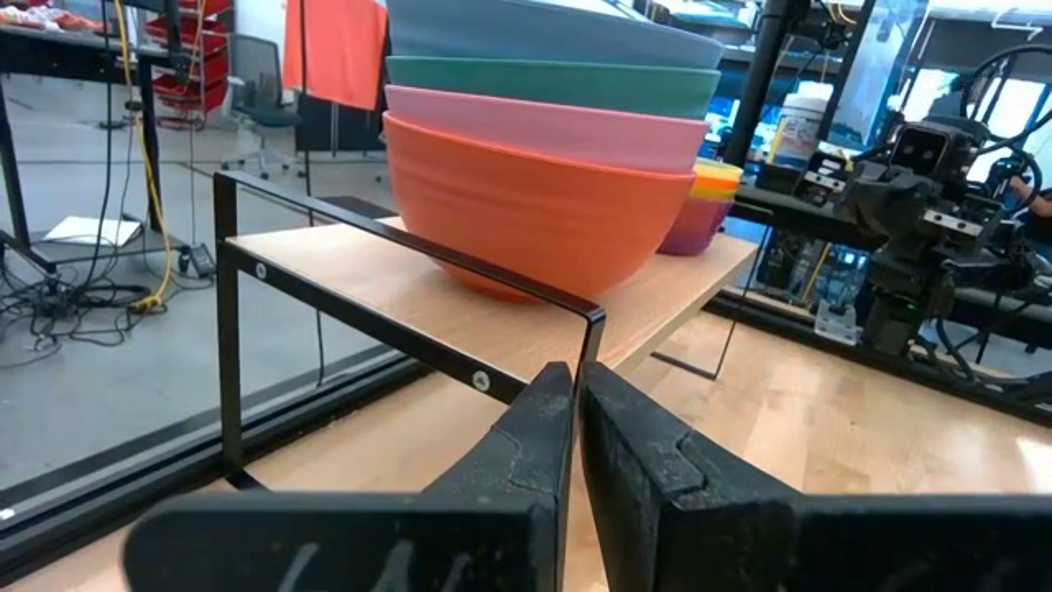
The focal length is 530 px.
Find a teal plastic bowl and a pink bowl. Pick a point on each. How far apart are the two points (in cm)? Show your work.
Teal plastic bowl: pixel (641, 89), depth: about 18.7 cm
Pink bowl: pixel (612, 138), depth: about 18.9 cm
Gap in the image plane: about 2.0 cm
Depth gap = 18.9 - 18.7 = 0.2 cm
Straight-line distance = sqrt(gap in the image plane^2 + depth gap^2) = sqrt(2.0^2 + 0.2^2) = 2.0 cm
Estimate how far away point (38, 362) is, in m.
1.655
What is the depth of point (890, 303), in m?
0.659
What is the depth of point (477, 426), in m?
0.405
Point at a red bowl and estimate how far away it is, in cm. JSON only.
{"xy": [564, 221], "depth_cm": 20.3}
